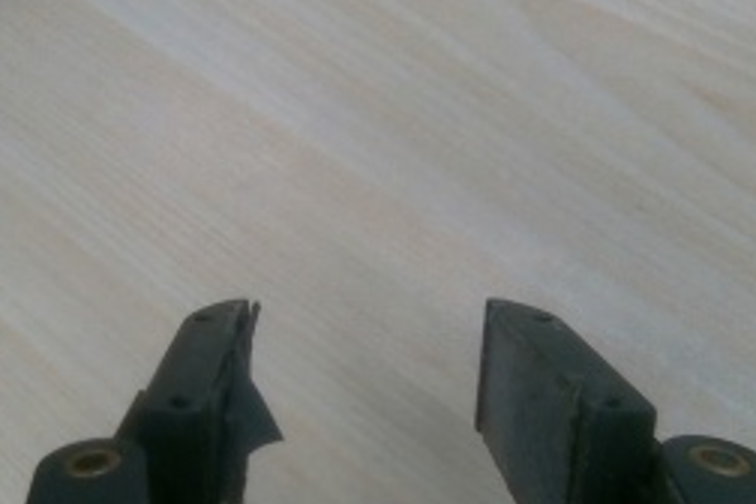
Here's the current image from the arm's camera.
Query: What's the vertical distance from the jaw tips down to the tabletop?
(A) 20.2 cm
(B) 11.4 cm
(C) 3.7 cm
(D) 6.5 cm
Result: (C) 3.7 cm
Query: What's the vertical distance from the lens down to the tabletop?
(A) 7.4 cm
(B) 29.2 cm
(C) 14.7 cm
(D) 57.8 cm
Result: (C) 14.7 cm
